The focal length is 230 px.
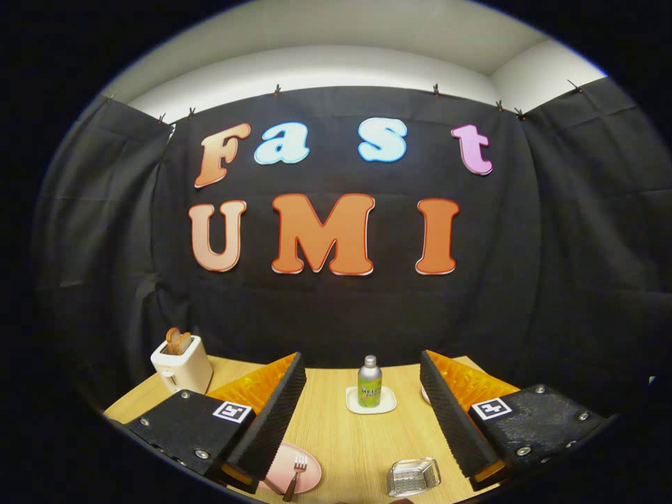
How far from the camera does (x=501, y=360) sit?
719mm

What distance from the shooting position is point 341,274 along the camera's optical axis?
0.794 metres

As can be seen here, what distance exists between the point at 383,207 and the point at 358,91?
64.4 cm

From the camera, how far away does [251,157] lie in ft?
2.685

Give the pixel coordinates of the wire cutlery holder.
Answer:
[413,477]

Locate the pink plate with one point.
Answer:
(308, 476)

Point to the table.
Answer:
[357, 437]

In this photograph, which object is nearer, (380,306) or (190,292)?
(380,306)

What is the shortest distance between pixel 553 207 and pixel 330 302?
3.379ft

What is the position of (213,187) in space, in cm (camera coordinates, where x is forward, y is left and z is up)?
(84.4, 53.0, 31.7)

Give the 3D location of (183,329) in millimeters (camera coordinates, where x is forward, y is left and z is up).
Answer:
(882, 763, -414)

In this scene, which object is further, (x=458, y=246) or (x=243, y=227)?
(x=243, y=227)

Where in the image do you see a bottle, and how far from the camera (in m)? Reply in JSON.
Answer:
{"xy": [369, 381], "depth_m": 0.442}

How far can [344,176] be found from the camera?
2.565 ft

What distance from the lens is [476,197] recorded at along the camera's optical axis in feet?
2.410

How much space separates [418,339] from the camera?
30.62 inches

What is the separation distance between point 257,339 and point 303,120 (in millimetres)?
1045

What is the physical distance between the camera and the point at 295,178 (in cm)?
80.1

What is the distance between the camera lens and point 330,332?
808 millimetres

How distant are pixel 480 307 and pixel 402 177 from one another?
2.132 ft
